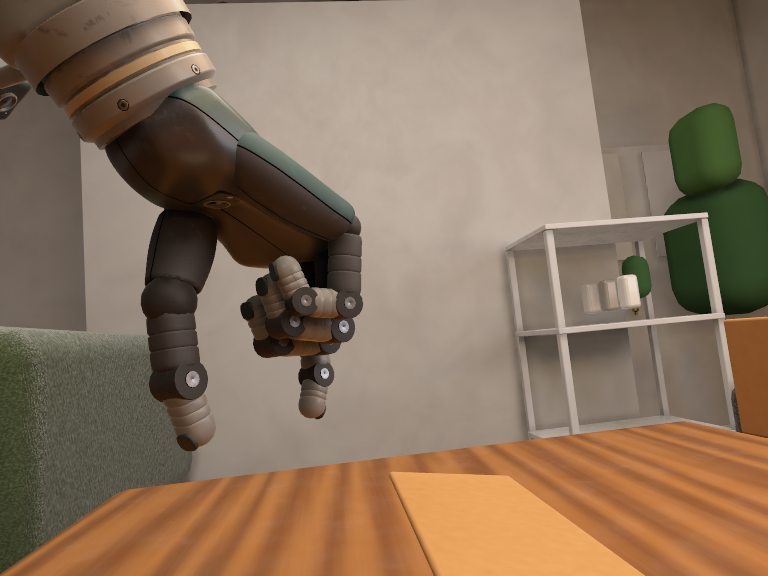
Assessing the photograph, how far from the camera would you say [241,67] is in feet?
7.723

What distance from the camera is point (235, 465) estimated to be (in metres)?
2.148

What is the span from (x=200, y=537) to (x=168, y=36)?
434mm

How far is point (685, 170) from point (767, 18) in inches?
63.10

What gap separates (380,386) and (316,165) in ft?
3.475

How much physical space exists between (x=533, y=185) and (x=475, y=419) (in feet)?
3.773

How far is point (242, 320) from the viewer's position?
87.44 inches

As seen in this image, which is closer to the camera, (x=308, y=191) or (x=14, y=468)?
(x=308, y=191)

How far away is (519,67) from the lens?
250.4 cm

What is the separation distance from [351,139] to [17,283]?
2094mm

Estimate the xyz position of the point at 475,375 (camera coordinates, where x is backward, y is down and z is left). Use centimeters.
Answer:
(-230.2, 40.1, -42.0)

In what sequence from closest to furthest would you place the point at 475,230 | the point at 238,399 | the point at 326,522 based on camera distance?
the point at 326,522 → the point at 238,399 → the point at 475,230

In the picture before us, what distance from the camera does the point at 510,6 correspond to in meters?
2.538

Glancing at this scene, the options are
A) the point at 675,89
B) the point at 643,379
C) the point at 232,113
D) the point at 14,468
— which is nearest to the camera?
the point at 232,113

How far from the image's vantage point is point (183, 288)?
0.212 metres

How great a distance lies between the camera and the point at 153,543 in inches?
18.00

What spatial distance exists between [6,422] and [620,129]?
3.567 m

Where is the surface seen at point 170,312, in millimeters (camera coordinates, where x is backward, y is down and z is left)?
(-207, 10, 88)

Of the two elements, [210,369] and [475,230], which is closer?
[210,369]

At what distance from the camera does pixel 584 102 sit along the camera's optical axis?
8.264 feet

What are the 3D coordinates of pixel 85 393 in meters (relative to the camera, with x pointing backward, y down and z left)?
(-1.267, 0.266, 0.754)

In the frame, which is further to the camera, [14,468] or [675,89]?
[675,89]

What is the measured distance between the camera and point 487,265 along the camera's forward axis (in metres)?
2.368
